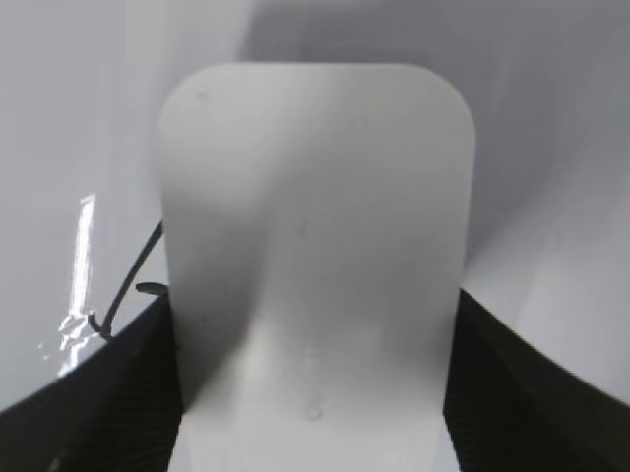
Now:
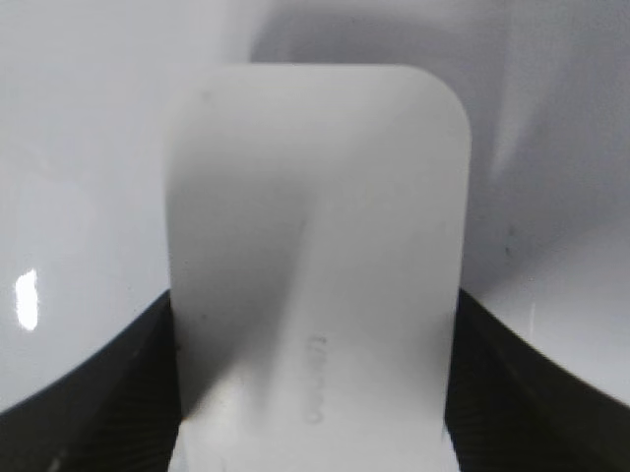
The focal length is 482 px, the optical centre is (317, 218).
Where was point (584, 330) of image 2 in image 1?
hidden
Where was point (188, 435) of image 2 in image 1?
moved
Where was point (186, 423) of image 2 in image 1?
moved
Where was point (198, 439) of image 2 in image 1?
moved
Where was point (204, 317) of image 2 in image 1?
moved
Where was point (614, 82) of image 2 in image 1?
[502, 90]
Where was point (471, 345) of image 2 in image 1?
on the gripper
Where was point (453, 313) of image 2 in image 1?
on the gripper
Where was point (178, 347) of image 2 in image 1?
on the gripper
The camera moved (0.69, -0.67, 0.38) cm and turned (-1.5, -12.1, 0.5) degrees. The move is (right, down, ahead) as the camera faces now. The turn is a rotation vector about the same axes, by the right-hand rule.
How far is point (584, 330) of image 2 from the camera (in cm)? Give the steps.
Match in image 1: hidden, so can't triangulate
Depth by eye ≈ 13.5 cm
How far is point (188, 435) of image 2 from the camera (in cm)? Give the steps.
Match in image 1: it moved, so can't triangulate
Depth by eye ≈ 10.8 cm
